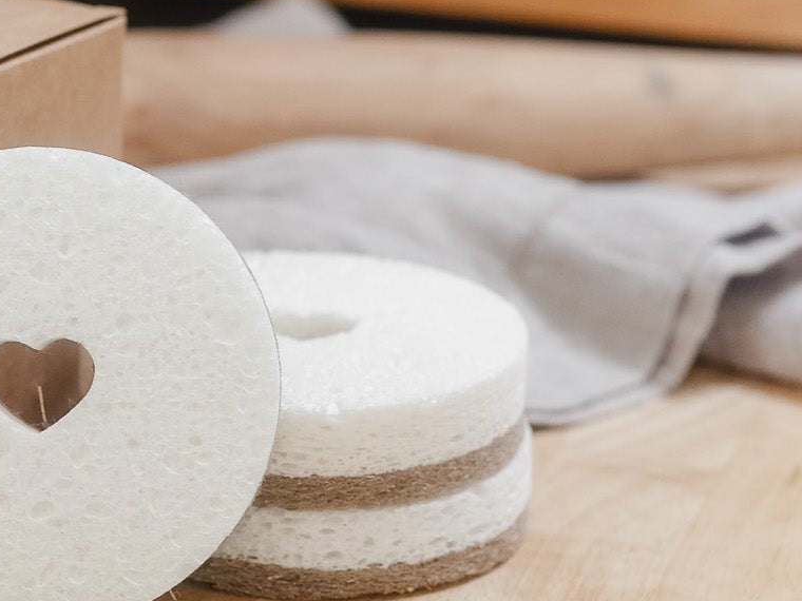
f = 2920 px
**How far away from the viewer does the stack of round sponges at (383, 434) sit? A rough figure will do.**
57 centimeters

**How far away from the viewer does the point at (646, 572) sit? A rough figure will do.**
60 centimeters

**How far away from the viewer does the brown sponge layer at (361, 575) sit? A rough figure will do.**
58 centimeters

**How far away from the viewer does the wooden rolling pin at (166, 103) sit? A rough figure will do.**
77 centimeters

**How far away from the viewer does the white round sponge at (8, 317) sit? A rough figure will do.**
55 centimeters

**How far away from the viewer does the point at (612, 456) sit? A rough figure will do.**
65 centimeters

